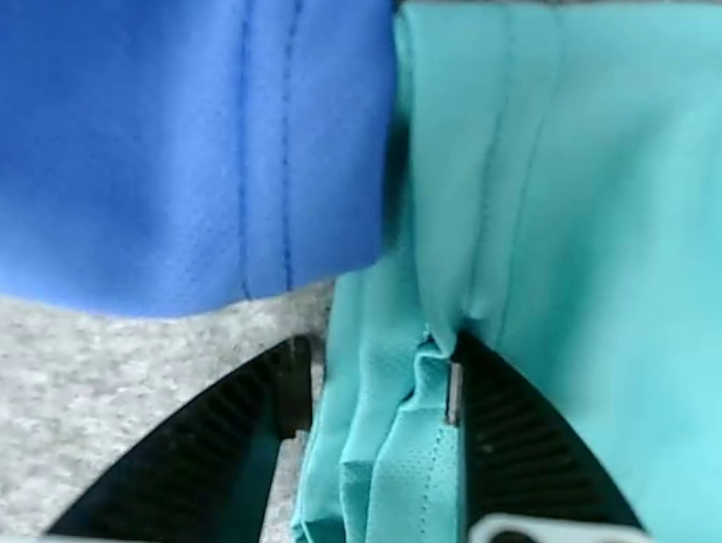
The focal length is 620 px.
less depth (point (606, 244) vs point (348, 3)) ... Point (348, 3)
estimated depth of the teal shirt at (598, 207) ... 10.0 centimeters
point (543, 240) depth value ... 10.4 centimeters
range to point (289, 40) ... 7.5 centimeters
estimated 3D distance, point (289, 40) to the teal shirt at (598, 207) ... 5.6 centimeters
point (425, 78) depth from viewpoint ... 8.3 centimeters
